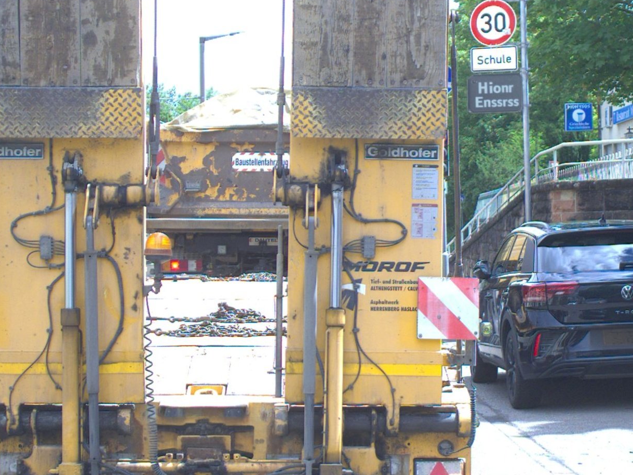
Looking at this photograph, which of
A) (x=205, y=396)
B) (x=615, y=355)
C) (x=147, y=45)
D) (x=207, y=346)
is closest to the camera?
(x=147, y=45)

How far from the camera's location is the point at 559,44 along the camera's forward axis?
2516 centimetres

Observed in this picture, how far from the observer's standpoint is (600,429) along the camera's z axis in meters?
13.7

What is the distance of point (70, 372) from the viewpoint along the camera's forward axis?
8270 millimetres

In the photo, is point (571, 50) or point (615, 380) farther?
point (571, 50)

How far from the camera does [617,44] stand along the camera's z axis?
25.4 metres

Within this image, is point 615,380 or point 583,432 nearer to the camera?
point 583,432

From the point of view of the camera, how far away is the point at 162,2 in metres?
8.17

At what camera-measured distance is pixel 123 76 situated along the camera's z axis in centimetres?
805

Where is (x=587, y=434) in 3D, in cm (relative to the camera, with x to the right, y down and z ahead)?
(202, 145, 1326)

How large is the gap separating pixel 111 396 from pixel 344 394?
1.07m

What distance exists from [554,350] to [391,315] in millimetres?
6183

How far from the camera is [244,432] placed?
842cm

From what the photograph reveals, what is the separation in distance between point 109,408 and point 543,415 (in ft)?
23.6

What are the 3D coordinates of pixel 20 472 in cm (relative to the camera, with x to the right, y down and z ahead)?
(-141, 111, 844)

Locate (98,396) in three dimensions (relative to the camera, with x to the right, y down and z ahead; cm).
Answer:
(-100, 73, 815)

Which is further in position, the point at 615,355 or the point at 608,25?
the point at 608,25

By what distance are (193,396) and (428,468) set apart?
118 cm

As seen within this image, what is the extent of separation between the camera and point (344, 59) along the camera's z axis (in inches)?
320

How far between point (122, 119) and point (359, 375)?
1.61 metres

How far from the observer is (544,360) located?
14389 millimetres

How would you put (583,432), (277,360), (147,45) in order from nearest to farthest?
(147,45)
(277,360)
(583,432)

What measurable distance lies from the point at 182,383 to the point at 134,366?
0.62 metres
